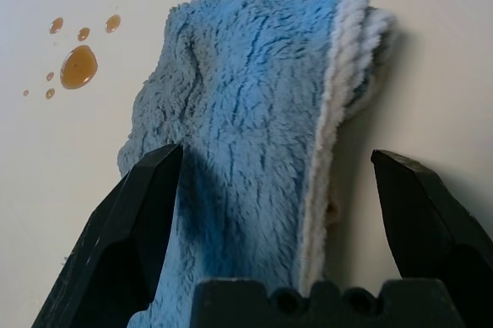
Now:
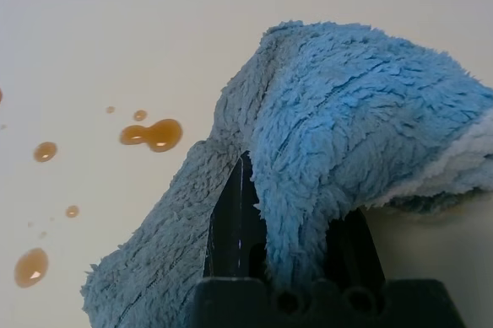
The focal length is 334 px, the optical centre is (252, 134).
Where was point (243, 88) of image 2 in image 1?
moved
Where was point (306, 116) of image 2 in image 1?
moved
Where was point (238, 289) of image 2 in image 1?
on the gripper
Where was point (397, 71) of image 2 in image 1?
moved
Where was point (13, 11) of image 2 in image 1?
out of view
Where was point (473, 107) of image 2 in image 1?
moved
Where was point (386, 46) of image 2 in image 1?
moved
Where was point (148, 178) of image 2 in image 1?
out of view
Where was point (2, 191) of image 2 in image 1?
out of view
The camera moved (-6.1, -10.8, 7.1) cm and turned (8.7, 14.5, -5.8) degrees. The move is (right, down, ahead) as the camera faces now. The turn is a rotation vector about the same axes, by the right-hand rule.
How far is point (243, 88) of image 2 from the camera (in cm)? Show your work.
Match in image 1: it moved, so can't triangulate
Estimated depth ≈ 11.3 cm
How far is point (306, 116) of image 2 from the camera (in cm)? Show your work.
Match in image 1: it moved, so can't triangulate
Estimated depth ≈ 8.1 cm
